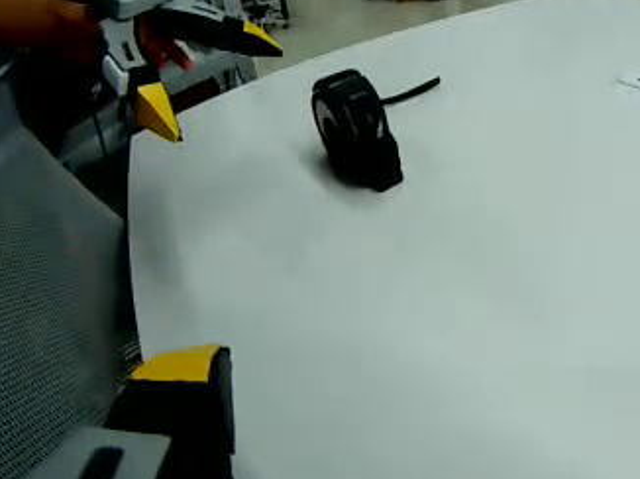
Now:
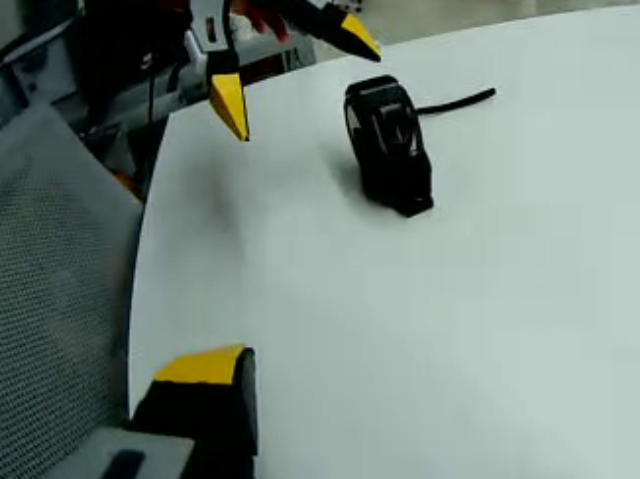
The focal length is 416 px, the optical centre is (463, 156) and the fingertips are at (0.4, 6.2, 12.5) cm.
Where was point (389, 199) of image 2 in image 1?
[362, 178]
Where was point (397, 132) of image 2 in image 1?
[367, 115]
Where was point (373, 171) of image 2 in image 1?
[344, 156]
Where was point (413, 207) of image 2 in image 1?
[386, 181]
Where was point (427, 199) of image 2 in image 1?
[398, 173]
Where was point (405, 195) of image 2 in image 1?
[377, 173]
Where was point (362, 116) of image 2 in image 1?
[333, 106]
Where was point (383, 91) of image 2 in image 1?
[350, 82]
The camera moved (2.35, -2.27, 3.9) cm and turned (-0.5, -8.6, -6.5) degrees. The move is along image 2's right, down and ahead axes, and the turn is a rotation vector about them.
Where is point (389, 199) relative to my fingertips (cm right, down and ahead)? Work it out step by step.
Match in image 1: (362, 178)
Lens distortion: small
Without the rotation = (362, 178) rotated by (0.5, 8.6, 6.5) degrees = (425, 166)
Shift in x = 425 - 389 = 36 px
Pixels from centre = 425 - 463 = -38 px
Depth = (focal length × move right - pixels from centre × move ahead) / shift = (416 × 2.35 - (-38) × 3.9) / 36 = (977.6 - (-148.2)) / 36 = 1125.8 / 36 = 31.3 cm
Right of the camera = (x - centre x) × depth / focal length = (389 - 463) × 31.3 / 416 = -5.6 cm
Down from the camera = (y - centre y) × depth / focal length = (199 - 156) × 31.3 / 416 = 3.2 cm
From the fingertips = (right, down, depth) - fingertips = (-5.6, 3.2, 31.3) - (0.4, 6.2, 12.5) = (-6.0, -3.0, 18.8) cm
Between the fingers? no
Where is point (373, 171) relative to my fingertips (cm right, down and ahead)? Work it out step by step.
Match in image 1: (344, 156)
Lens distortion: small
Without the rotation = (344, 156) rotated by (0.5, 8.6, 6.5) degrees = (410, 143)
Shift in x = 410 - 373 = 37 px
Pixels from centre = 410 - 463 = -53 px
Depth = (focal length × move right - pixels from centre × move ahead) / shift = (416 × 2.35 - (-53) × 3.9) / 37 = (977.6 - (-206.7)) / 37 = 1184.3 / 37 = 32.0 cm
Right of the camera = (x - centre x) × depth / focal length = (373 - 463) × 32.0 / 416 = -6.9 cm
Down from the camera = (y - centre y) × depth / focal length = (171 - 156) × 32.0 / 416 = 1.2 cm
From the fingertips = (right, down, depth) - fingertips = (-6.9, 1.2, 32.0) - (0.4, 6.2, 12.5) = (-7.3, -5.0, 19.5) cm
Between the fingers? no
